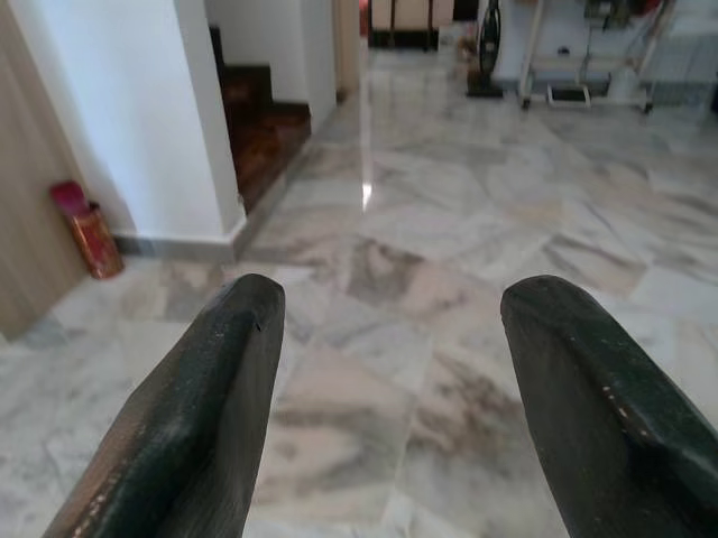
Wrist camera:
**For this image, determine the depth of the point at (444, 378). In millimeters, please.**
1058

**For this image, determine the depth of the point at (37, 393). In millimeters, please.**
1043

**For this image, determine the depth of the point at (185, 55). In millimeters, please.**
1085

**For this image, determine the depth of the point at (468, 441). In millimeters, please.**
933

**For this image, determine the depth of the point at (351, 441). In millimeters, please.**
938

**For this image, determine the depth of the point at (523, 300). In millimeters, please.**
93

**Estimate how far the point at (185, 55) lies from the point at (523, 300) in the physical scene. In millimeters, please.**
1213

